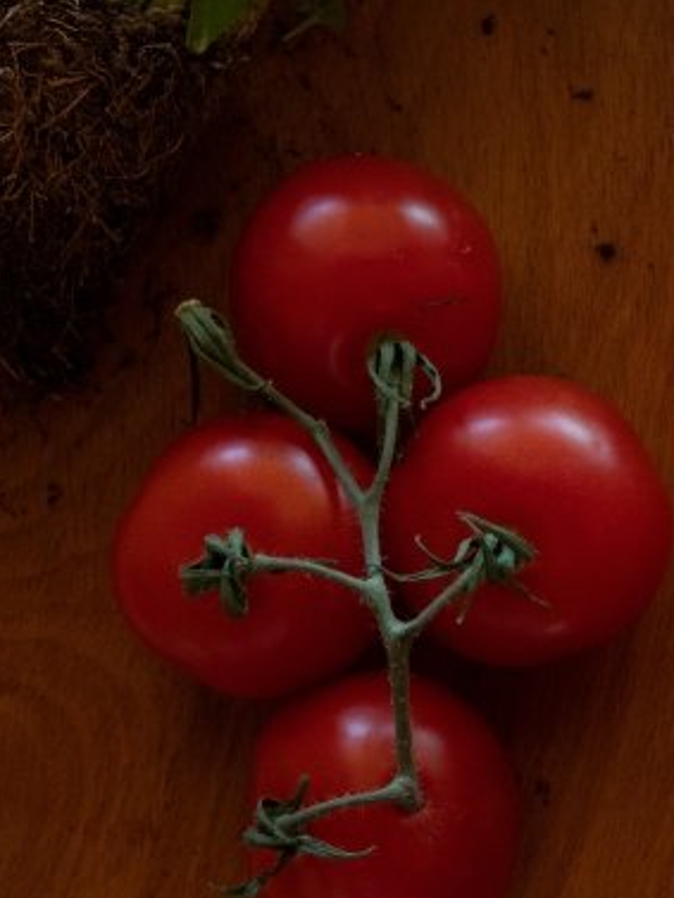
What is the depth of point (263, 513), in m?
0.510
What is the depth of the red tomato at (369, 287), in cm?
51.8
